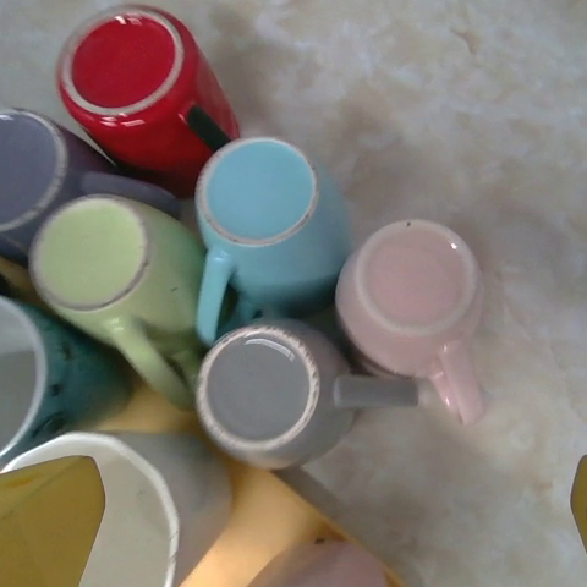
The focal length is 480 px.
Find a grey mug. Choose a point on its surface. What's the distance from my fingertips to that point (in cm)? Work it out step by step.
Where the fingertips would meet: pixel (338, 480), depth ≈ 9.3 cm
Grey mug: pixel (15, 165), depth ≈ 25.3 cm
Ahead = object depth - fingertip depth = 25.3 - 9.3 = 16.0 cm
Right of the fingertips ≈ -17.1 cm
Down from the fingertips ≈ -10.6 cm
Total distance = sqrt(ahead^2 + right^2 + down^2) = sqrt(16.0^2 + (-17.1)^2 + (-10.6)^2) = 25.7 cm
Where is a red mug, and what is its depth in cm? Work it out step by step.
Location: (137, 82)
Opposite edges: (100, 145), (198, 48)
Size in the image = sqrt((198 - 100)^2 + (145 - 48)^2) = 138 px
Real size ≈ 7.8 cm
Distance from the camera = focal length * real size / size in the image = 480 * 7.8 / 138 = 27.1 cm
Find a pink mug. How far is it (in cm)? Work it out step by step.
Location: (410, 286)
Opposite edges: (341, 323), (477, 321)
Size in the image = sqrt((477 - 341)^2 + (323 - 321)^2) = 136 px
Real size ≈ 6.2 cm
Distance from the camera = focal length * real size / size in the image = 480 * 6.2 / 136 = 21.9 cm
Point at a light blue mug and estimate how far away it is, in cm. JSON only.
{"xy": [270, 208], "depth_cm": 22.0}
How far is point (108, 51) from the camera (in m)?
0.267
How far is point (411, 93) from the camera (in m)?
0.345
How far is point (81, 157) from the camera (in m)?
0.263
